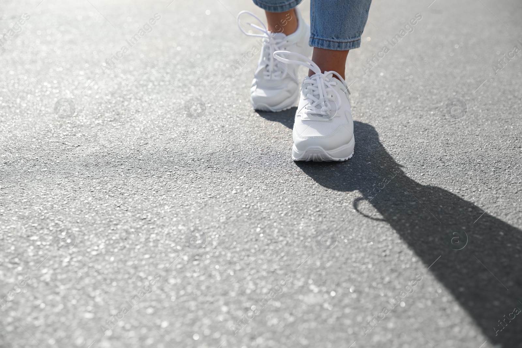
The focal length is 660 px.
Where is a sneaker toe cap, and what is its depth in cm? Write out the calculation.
Pixel: (272, 94)
Edge pixels: (250, 98), (296, 89)
Size in the image = √((296 − 250)² + (98 − 89)²) = 47 px
Physical size ≈ 8.9 cm
Distance = focal length × physical size ÷ size in the image = 660 × 8.9 ÷ 47 = 125.0 cm
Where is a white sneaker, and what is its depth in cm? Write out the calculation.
Pixel: (321, 116)
Edge pixels: (306, 57), (330, 160)
Size in the image = √((330 − 306)² + (160 − 57)²) = 106 px
Physical size ≈ 17.1 cm
Distance = focal length × physical size ÷ size in the image = 660 × 17.1 ÷ 106 = 106.5 cm
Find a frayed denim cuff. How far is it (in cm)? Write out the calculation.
Pixel: (334, 44)
Edge pixels: (308, 42), (360, 45)
Size in the image = √((360 − 308)² + (45 − 42)²) = 52 px
Physical size ≈ 8.5 cm
Distance = focal length × physical size ÷ size in the image = 660 × 8.5 ÷ 52 = 107.9 cm
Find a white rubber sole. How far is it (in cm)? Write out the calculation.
Pixel: (325, 154)
Edge pixels: (292, 156), (353, 151)
Size in the image = √((353 − 292)² + (156 − 151)²) = 61 px
Physical size ≈ 9.8 cm
Distance = focal length × physical size ÷ size in the image = 660 × 9.8 ÷ 61 = 106.0 cm
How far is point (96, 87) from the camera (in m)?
1.370
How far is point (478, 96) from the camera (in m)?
1.326
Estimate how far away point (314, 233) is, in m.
0.904
